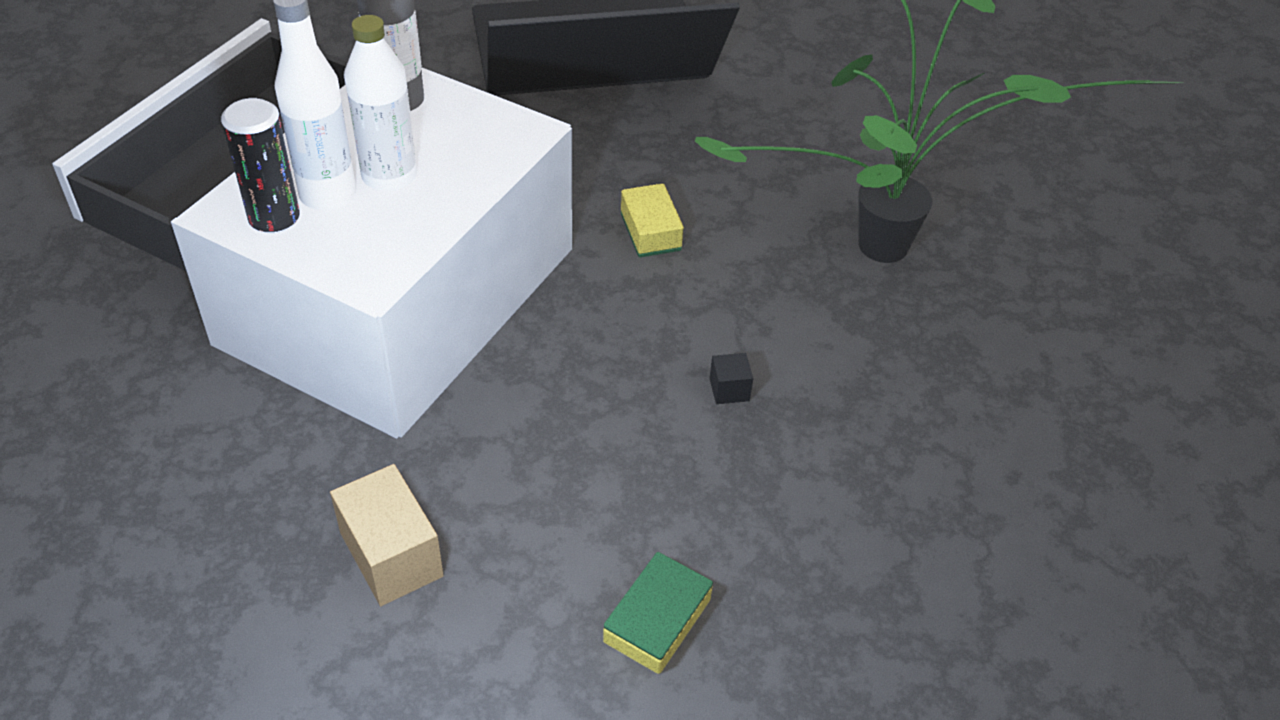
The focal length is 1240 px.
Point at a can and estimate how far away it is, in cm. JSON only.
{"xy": [261, 165], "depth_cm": 119.5}
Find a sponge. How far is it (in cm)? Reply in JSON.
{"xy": [651, 220], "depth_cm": 151.7}
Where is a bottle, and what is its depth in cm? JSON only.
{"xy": [312, 113], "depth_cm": 120.0}
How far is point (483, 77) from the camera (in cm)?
177.0
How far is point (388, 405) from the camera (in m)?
1.289
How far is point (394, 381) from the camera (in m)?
1.265
